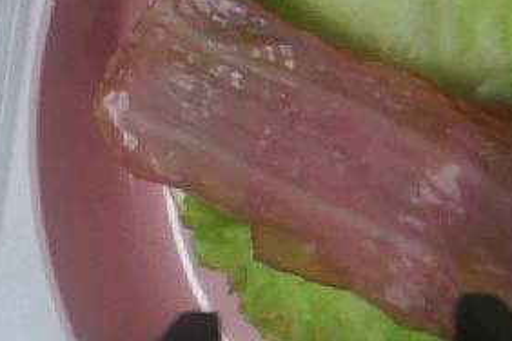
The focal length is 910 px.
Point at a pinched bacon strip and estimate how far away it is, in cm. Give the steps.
Pixel: (427, 198)
Opposite edges: (363, 295), (449, 99)
Size in pixels = sqrt((449 - 363)^2 + (295 - 99)^2) = 214 px
Real size: about 4.5 cm
Depth = focal length * real size / size in pixels = 910 * 4.5 / 214 = 19.1 cm
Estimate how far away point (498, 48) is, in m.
0.178
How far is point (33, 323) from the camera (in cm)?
27.1
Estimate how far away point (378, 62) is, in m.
0.189
